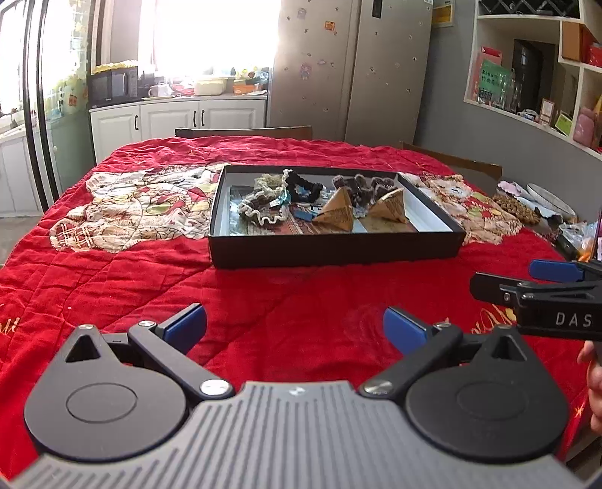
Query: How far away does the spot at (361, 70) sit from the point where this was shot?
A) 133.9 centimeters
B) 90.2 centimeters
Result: A) 133.9 centimeters
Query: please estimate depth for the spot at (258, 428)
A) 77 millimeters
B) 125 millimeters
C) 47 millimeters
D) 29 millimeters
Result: C) 47 millimeters
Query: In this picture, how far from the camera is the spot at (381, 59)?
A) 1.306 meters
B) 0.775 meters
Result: A) 1.306 meters
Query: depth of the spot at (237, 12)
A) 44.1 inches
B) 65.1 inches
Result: B) 65.1 inches
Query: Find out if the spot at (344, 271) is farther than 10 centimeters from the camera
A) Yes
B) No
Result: A) Yes
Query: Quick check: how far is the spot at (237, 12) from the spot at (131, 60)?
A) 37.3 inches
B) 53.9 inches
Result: A) 37.3 inches
